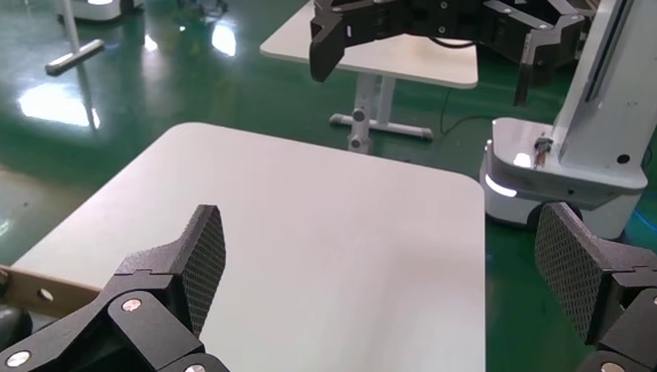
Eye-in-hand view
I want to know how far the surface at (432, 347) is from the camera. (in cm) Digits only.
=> 56.6
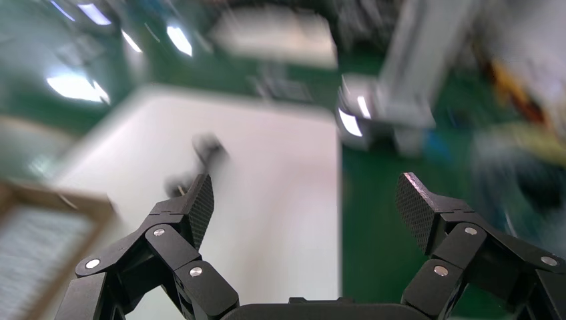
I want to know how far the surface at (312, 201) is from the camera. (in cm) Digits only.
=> 55.0
